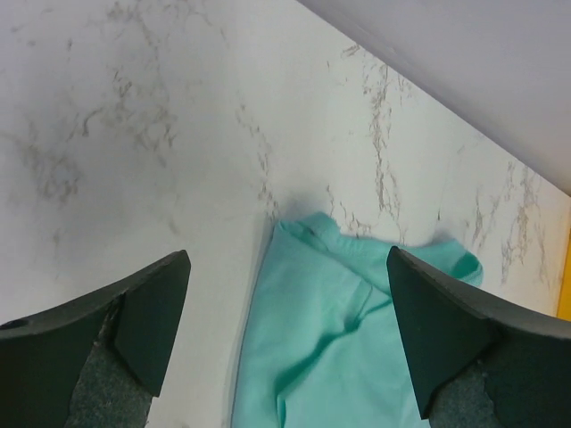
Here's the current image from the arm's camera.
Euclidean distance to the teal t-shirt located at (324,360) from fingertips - 11 cm
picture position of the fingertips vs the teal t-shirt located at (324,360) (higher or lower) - higher
